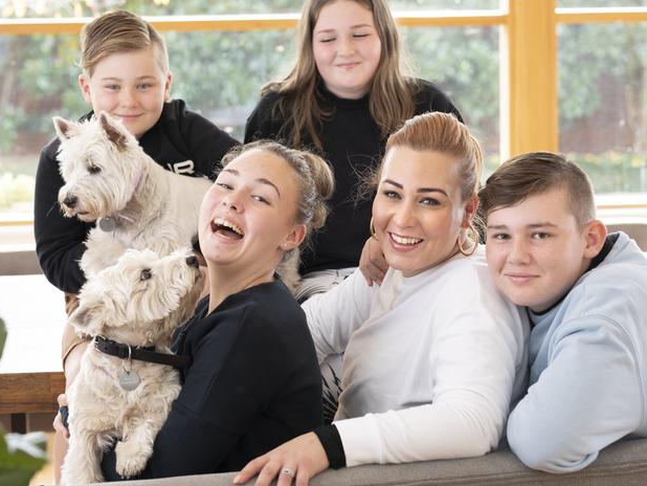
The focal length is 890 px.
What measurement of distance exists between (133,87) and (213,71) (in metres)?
2.79

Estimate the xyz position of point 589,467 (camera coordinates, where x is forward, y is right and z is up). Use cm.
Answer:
(148, 44, -37)

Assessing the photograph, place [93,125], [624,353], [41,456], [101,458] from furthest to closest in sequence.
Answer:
[93,125] > [101,458] > [624,353] > [41,456]

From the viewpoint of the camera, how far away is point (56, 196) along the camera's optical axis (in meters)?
2.67

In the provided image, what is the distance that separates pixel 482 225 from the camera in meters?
2.21

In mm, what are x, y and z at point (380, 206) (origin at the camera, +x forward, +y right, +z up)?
(1901, 122, 77)

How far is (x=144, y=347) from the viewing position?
1787 millimetres

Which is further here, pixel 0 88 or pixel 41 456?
pixel 0 88

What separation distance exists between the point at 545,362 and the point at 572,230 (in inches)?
9.8

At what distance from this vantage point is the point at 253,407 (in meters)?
1.59

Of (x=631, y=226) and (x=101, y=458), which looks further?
(x=631, y=226)

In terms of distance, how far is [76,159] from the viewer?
2.46m

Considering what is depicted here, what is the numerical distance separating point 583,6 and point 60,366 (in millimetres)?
4141

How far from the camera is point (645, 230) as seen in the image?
371 cm

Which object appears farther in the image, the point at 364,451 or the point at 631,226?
the point at 631,226

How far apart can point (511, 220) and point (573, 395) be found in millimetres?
380

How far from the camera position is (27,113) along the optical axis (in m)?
5.18

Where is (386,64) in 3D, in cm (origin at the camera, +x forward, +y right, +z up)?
(285, 20, 57)

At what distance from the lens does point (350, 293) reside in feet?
6.97

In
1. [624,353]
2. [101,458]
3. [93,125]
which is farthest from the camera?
[93,125]

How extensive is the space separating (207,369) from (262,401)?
0.38 ft

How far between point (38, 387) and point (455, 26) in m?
3.78

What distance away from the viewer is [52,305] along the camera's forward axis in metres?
2.99
